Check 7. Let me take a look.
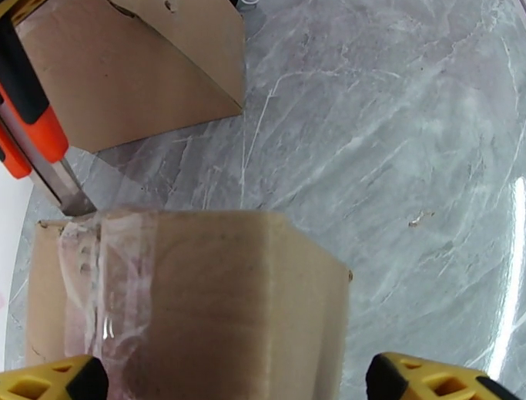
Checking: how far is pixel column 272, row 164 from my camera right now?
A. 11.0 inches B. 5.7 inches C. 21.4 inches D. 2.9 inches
A

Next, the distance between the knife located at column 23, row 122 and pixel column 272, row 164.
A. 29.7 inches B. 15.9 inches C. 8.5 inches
C

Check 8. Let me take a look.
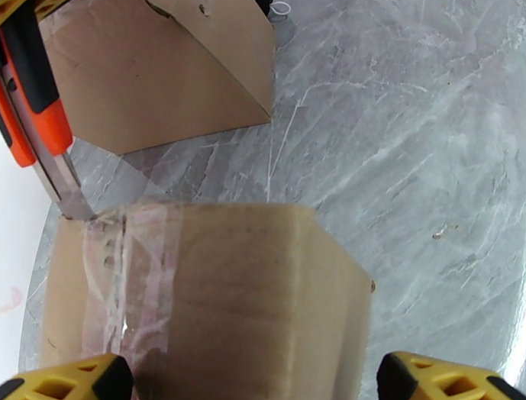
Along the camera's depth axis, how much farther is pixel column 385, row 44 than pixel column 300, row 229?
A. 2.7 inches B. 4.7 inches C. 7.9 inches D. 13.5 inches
C

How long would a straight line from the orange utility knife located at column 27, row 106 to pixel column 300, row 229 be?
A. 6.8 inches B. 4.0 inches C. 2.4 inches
B

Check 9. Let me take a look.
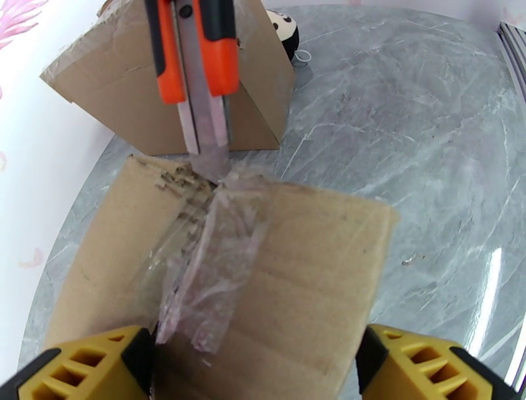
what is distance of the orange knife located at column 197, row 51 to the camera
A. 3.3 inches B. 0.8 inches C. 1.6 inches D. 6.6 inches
A

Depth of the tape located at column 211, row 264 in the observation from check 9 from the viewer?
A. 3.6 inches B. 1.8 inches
A

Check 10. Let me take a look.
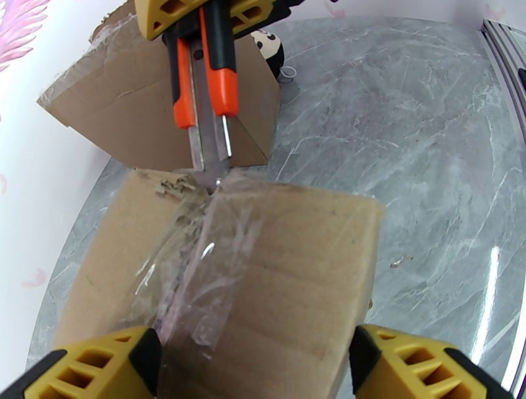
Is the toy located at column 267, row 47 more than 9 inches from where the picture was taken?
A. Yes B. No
A

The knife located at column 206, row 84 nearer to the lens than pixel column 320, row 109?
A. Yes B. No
A

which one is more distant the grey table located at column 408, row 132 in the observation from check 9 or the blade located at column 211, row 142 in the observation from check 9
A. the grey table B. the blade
A

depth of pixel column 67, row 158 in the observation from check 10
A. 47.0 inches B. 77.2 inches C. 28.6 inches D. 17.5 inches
D

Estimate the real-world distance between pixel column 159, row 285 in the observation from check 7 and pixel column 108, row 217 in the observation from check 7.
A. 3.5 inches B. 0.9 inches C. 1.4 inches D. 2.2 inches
C

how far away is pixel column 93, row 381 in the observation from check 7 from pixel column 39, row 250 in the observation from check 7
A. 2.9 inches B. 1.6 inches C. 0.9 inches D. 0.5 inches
A

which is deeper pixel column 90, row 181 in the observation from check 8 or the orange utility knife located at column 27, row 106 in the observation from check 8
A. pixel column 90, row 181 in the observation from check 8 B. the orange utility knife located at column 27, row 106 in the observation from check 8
A

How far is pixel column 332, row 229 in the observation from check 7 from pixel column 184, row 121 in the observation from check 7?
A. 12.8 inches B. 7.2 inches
B

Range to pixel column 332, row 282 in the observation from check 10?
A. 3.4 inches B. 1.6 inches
A

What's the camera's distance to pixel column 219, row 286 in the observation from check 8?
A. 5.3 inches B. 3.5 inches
B

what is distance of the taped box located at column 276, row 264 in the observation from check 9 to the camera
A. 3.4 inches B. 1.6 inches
A

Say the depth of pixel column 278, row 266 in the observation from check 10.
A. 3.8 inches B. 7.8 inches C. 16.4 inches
A

